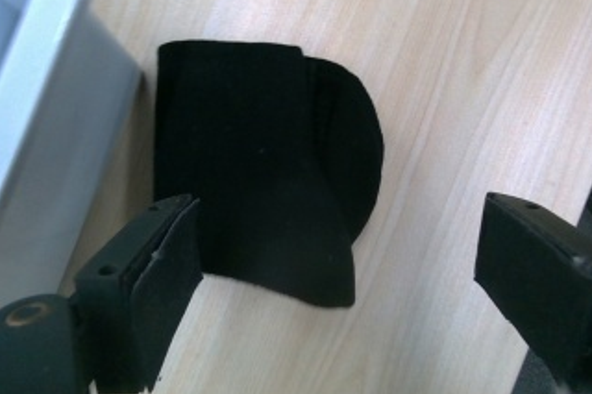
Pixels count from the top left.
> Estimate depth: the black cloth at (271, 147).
Somewhere near 17.1 centimetres.
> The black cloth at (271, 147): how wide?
That'd be about 9.6 centimetres.
